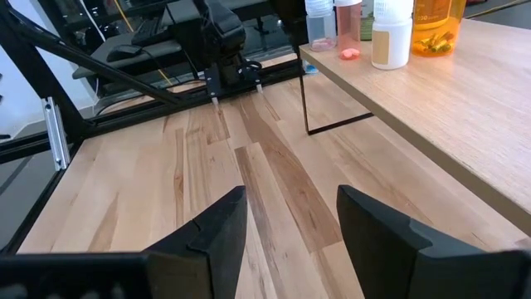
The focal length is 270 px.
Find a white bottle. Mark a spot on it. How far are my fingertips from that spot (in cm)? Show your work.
Where the fingertips would meet: at (297, 197), depth ≈ 10.9 cm
White bottle: at (393, 22), depth ≈ 23.5 cm
Forward = object depth - fingertip depth = 23.5 - 10.9 = 12.6 cm
Right of the fingertips ≈ 9.7 cm
Down from the fingertips ≈ -13.2 cm
Distance = √(forward² + right² + down²) = √(12.6² + 9.7² + (-13.2)²) = 20.7 cm
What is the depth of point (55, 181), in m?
0.489
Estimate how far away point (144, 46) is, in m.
1.013
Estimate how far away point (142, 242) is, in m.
0.335
